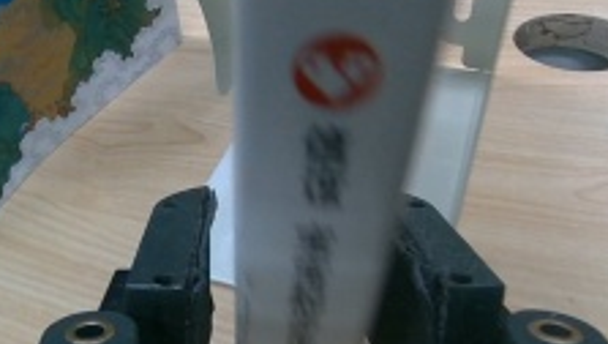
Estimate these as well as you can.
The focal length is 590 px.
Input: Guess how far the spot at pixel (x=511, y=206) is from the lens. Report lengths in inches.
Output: About 7.9 in from the camera.
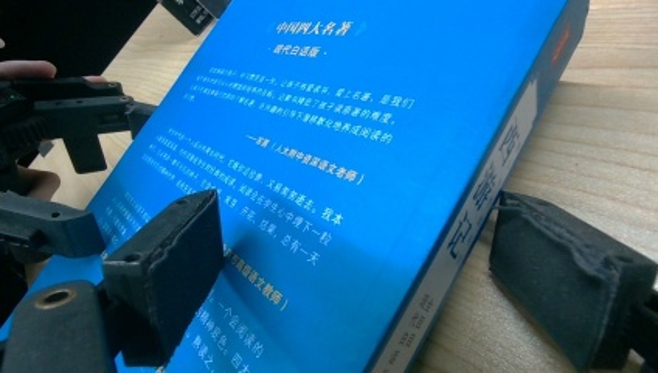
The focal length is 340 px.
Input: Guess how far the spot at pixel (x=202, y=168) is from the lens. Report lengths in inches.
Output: About 4.9 in from the camera.
